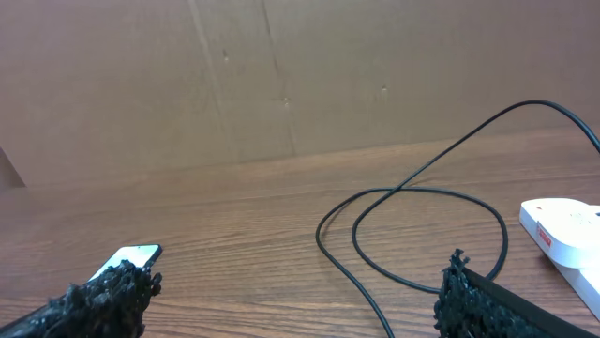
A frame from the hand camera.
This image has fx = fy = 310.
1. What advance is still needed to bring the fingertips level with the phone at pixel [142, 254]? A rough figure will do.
27cm.
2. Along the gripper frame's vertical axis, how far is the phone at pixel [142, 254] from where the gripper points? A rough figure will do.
Down by 22cm.
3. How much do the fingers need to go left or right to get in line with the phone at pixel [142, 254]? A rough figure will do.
Left by 22cm.
